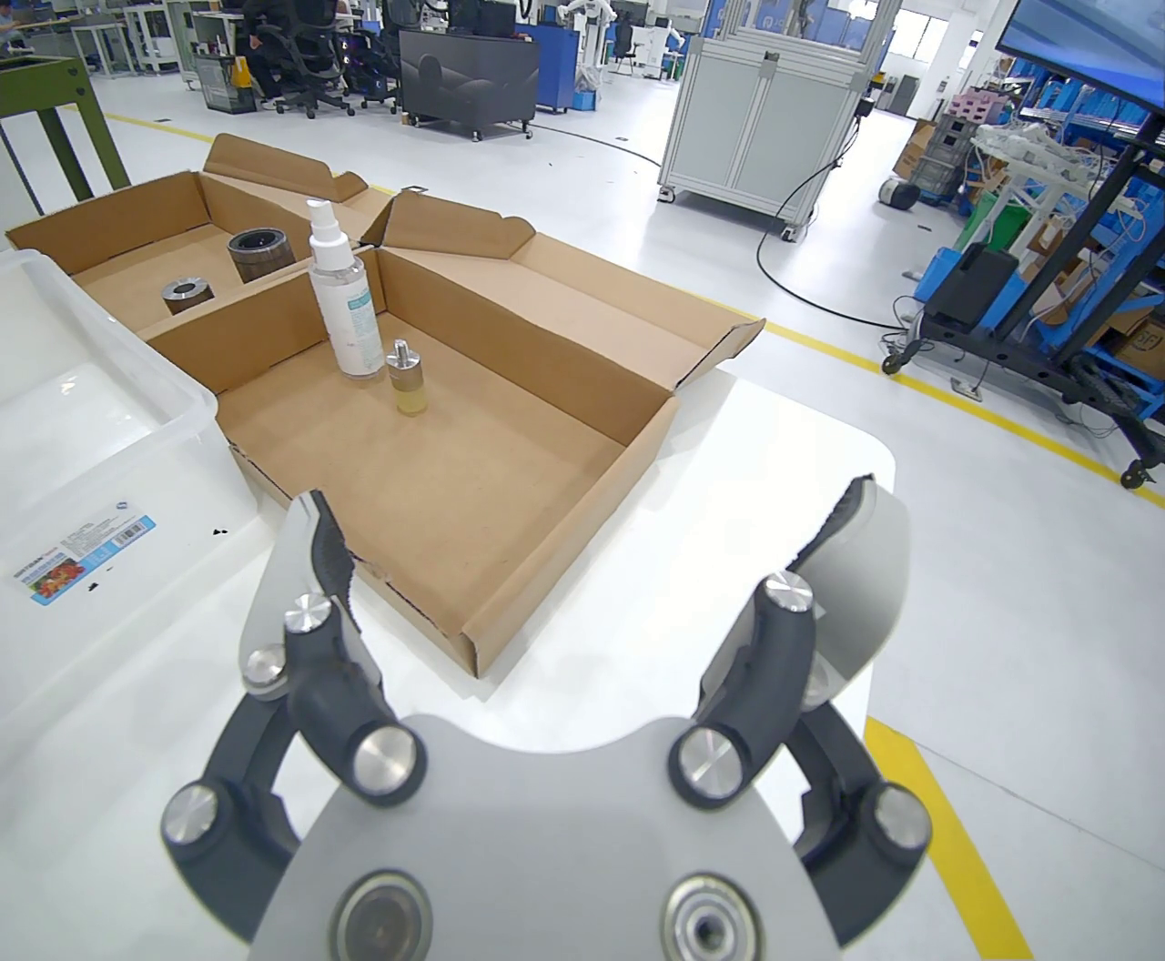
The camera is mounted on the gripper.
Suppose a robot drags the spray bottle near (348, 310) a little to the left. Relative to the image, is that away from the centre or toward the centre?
away from the centre
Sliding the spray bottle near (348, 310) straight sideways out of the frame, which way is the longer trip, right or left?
right
